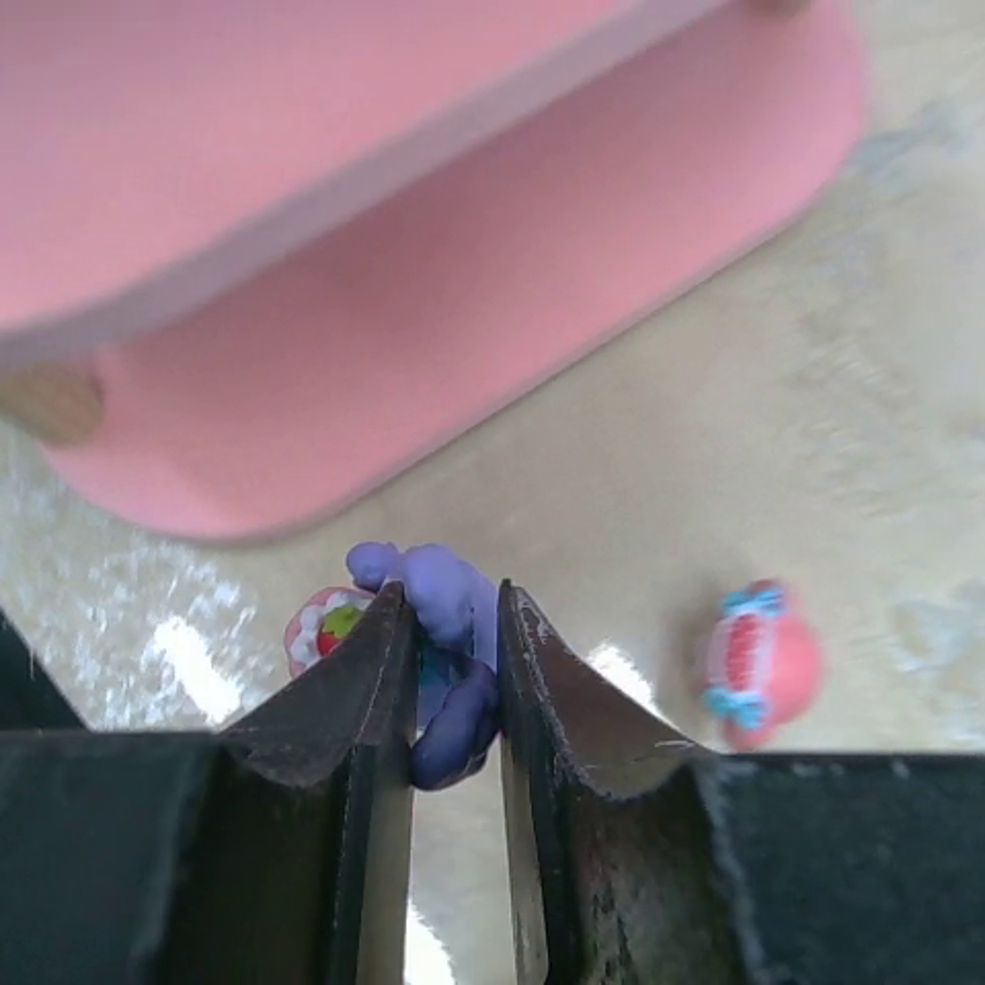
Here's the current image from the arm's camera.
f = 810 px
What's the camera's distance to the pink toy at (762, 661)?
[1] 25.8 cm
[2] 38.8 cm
1
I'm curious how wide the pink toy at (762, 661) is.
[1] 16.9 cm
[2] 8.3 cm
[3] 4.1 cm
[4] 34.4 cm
3
